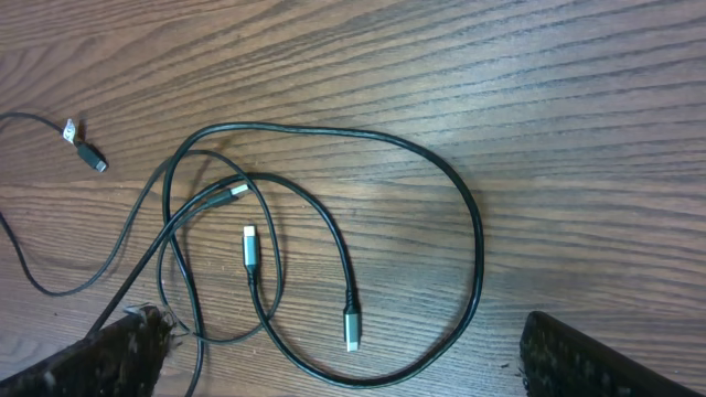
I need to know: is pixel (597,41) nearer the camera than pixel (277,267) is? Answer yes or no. yes
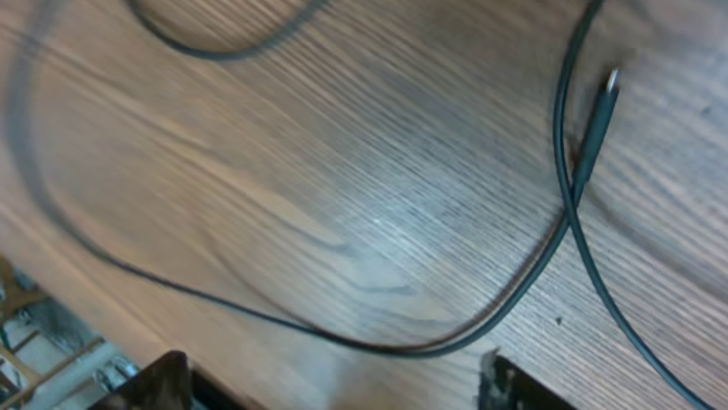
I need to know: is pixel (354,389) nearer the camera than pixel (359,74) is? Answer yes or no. no
